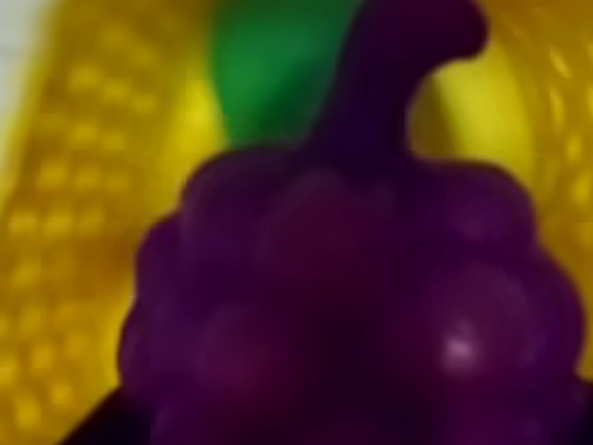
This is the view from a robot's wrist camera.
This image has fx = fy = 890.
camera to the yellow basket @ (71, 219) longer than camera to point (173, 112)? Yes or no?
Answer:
No.
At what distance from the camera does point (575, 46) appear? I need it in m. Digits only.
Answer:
0.247
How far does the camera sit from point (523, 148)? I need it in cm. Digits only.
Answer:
27.1
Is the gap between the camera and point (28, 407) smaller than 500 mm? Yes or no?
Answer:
Yes.
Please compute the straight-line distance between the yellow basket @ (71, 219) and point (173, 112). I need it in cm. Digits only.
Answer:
5.6
